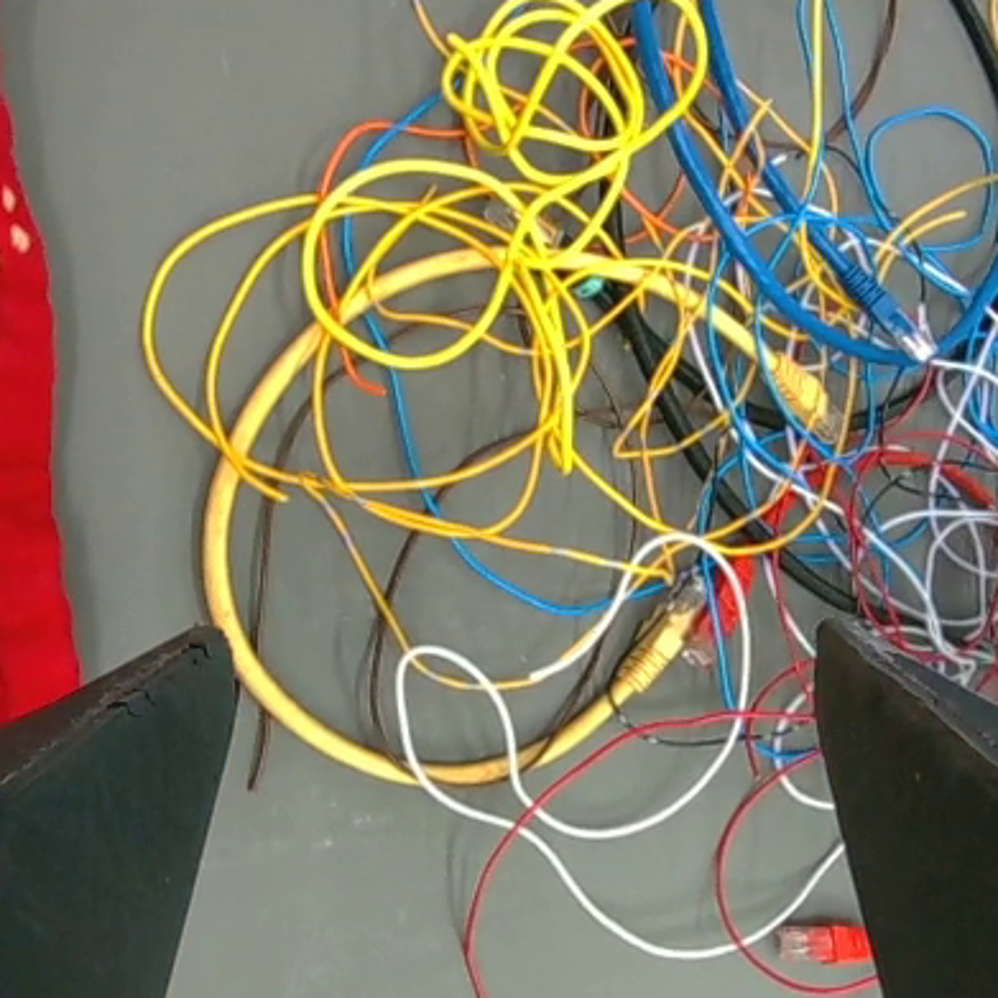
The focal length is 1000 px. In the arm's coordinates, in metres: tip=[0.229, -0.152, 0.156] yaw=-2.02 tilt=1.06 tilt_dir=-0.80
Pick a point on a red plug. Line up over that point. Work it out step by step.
Red plug: pixel (815, 940)
Going straight down, the gripper lands at: (252, 628)
Error right in the picture: about 0.208 m
Error up in the picture: about -0.116 m
Picture right, in the arm's axes = (cos(yaw), sin(yaw)) = (cos(-2.02), sin(-2.02)) = (-0.434, -0.901)
Picture up, in the arm's axes = (-sin(yaw), cos(yaw)) = (0.901, -0.434)
Move = error right * picture right + error up * picture up = 0.208 * (-0.434, -0.901) + (-0.116) * (0.901, -0.434) = (-0.195, -0.137) m
Target = tip + move = (0.229, -0.152) + (-0.195, -0.137) = (0.034, -0.289) m
Distance to move = sqrt((-0.195)^2 + (-0.137)^2) = 0.238 m
Already lined up (within 0.02 m)? 0.238 >= 0.02, so no
